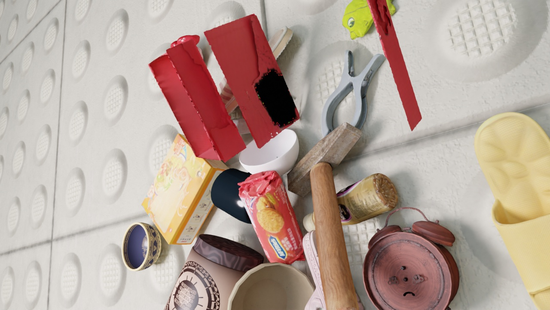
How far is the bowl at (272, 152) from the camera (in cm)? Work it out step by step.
Edges: (239, 154), (298, 154)
Actual size ~ 10.9 cm
Size in the image = 298 - 239 = 59 px
Focal length ~ 390 px
Distance = focal length * actual size / size in the image = 390 * 10.9 / 59 = 72.1 cm
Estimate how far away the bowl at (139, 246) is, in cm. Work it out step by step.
Edges: (138, 222), (138, 271)
Actual size ~ 11.8 cm
Size in the image = 271 - 222 = 49 px
Distance = focal length * actual size / size in the image = 390 * 11.8 / 49 = 93.9 cm
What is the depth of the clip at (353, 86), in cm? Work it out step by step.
Edges: (351, 51), (323, 136)
Actual size ~ 15.0 cm
Size in the image = sqrt((351 - 323)**2 + (136 - 51)**2) = 89 px
Distance = focal length * actual size / size in the image = 390 * 15.0 / 89 = 65.7 cm
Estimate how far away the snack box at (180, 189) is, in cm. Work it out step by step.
Edges: (212, 160), (168, 244)
Actual size ~ 20.9 cm
Size in the image = sqrt((212 - 168)**2 + (244 - 160)**2) = 95 px
Distance = focal length * actual size / size in the image = 390 * 20.9 / 95 = 85.8 cm
